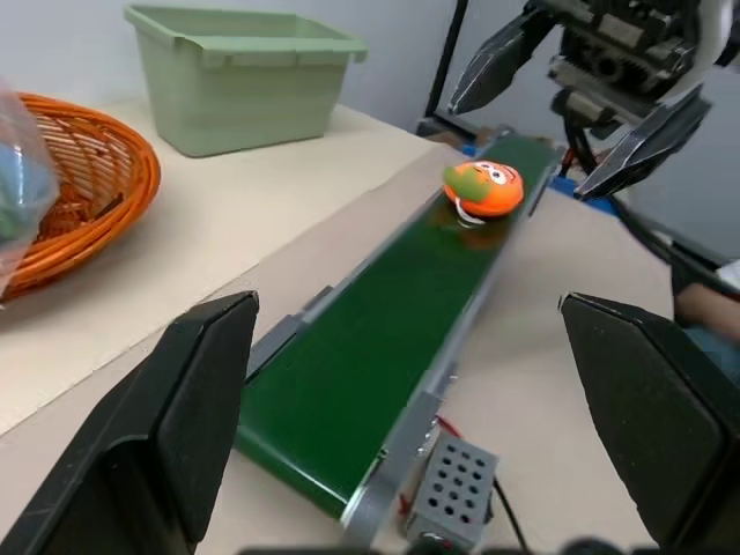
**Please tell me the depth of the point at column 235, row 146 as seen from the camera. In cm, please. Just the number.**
57.6

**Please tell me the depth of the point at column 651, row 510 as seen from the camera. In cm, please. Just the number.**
7.1

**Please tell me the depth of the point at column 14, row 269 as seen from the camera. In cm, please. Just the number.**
27.2

